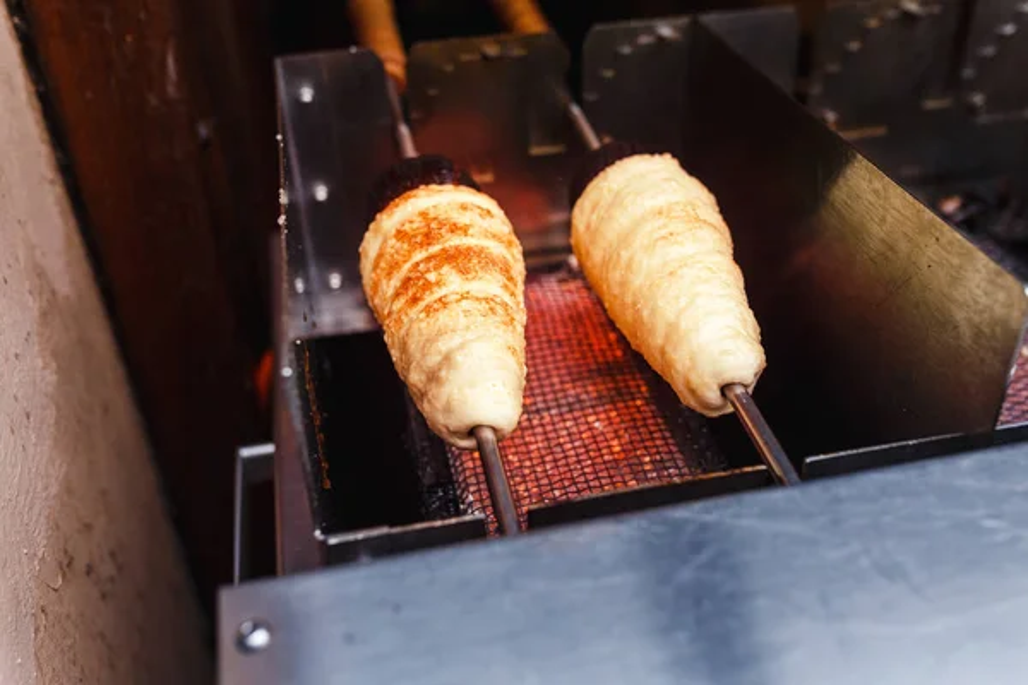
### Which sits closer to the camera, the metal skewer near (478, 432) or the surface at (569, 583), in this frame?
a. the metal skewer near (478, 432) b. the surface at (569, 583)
b.

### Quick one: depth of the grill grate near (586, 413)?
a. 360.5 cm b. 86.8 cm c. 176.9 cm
b.

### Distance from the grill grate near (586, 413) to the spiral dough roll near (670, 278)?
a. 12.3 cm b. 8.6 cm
a.

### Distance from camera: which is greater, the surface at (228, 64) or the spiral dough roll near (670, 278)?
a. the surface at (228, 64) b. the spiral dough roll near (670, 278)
a.

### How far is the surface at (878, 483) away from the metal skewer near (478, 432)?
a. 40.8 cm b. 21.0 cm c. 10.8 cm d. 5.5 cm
b.

